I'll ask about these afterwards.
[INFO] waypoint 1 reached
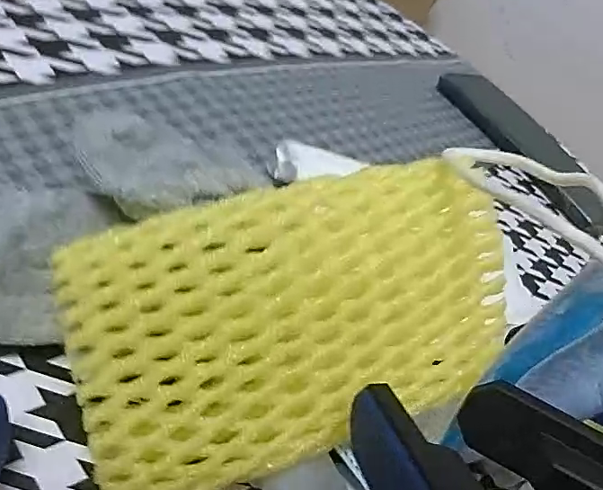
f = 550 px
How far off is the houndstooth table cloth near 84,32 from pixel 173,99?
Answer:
Approximately 2.9 in.
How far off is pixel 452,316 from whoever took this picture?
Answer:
Approximately 5.7 in.
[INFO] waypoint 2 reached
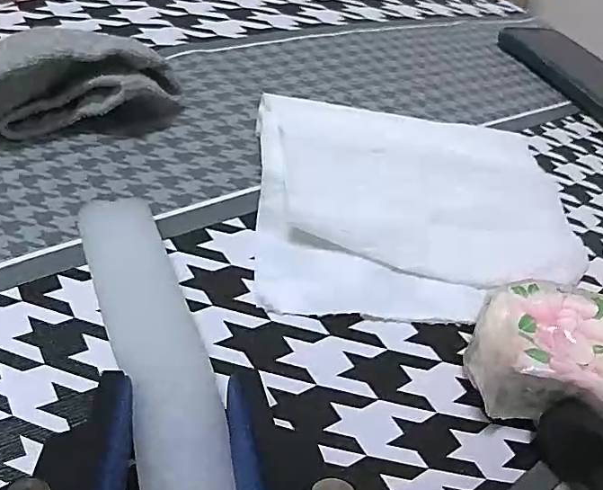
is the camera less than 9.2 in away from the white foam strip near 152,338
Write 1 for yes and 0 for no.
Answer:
1
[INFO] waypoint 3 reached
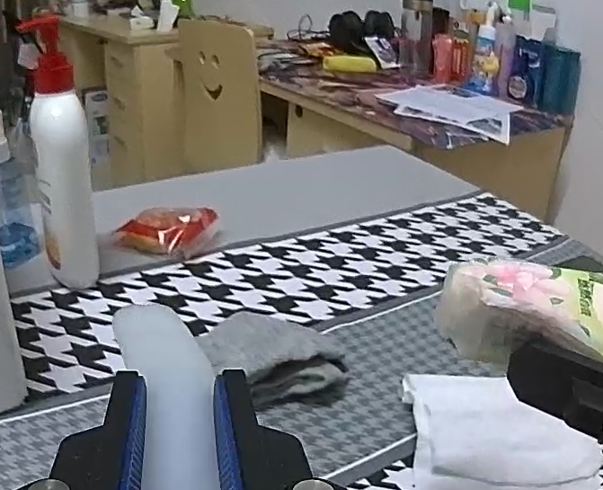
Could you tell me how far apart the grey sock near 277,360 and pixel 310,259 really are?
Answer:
Approximately 7.1 in.
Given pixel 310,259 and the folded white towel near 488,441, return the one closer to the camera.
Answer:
The folded white towel near 488,441.
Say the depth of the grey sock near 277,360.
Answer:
Approximately 11.6 in.
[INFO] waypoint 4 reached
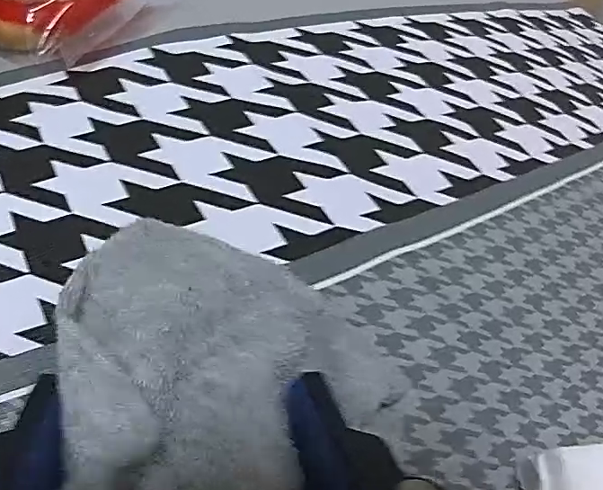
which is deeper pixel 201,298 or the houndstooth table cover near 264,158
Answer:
The houndstooth table cover near 264,158.
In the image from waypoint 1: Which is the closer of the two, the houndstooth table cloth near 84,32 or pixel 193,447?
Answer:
Pixel 193,447.
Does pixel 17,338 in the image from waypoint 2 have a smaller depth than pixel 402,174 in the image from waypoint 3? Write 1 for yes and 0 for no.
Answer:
1
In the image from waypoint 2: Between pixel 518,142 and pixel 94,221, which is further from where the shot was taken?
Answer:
Pixel 518,142.
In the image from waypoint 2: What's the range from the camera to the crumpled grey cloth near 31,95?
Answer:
Approximately 7.2 in.
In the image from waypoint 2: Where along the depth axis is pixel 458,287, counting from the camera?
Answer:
Approximately 6.8 in.
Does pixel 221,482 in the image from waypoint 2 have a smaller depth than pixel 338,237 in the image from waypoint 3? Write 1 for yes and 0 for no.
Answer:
1
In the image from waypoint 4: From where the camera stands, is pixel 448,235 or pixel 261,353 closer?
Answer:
Pixel 261,353.
